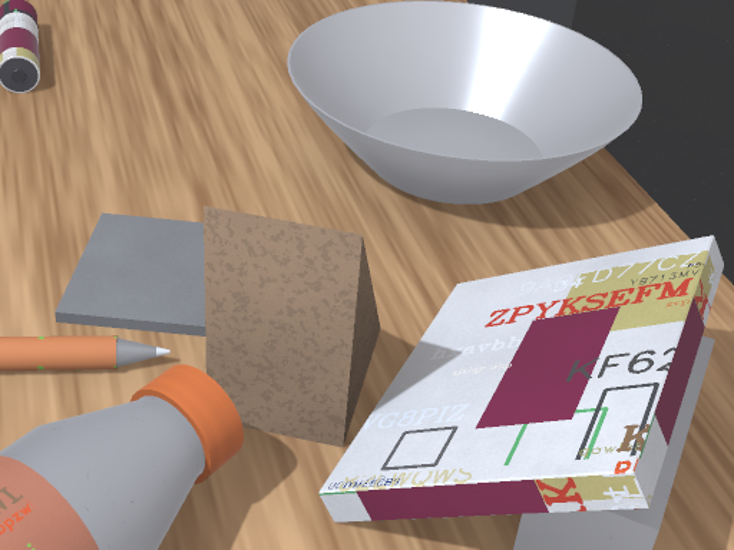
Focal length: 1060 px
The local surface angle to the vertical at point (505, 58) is 41°.
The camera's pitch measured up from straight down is 54°.
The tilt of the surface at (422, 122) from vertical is 90°.
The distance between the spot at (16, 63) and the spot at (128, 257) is 14.4 cm.
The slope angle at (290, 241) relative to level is 90°.
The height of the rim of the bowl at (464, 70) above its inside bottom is 3.8 cm.
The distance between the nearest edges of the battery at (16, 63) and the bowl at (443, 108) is 11.9 cm.
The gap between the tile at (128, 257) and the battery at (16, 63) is 11.1 cm.
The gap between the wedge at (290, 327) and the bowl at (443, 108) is 6.6 cm.
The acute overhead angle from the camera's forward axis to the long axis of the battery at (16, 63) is 18°.
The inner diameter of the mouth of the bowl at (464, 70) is 14.3 cm.
